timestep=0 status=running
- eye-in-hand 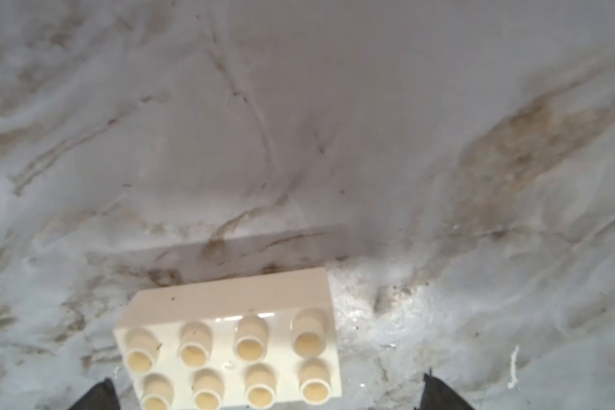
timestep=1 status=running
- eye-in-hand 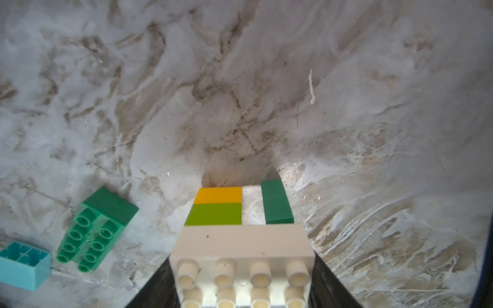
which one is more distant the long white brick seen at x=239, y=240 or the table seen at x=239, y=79 I'd go with the table.
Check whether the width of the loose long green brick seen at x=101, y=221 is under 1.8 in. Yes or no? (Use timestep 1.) Yes
